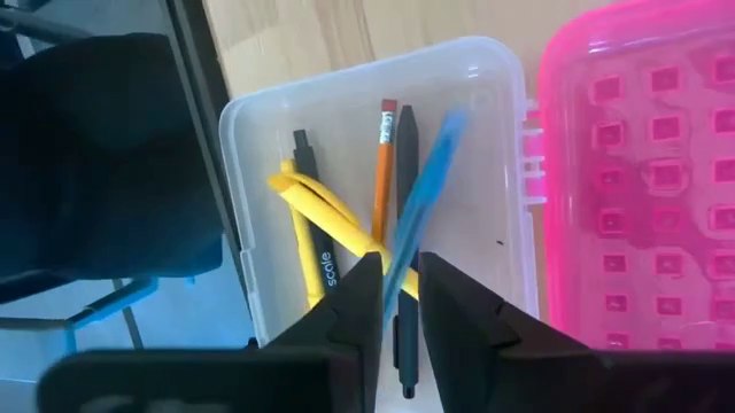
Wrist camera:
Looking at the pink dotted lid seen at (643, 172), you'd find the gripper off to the left in this shot.
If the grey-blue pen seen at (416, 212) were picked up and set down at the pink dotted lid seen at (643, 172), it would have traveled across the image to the right.
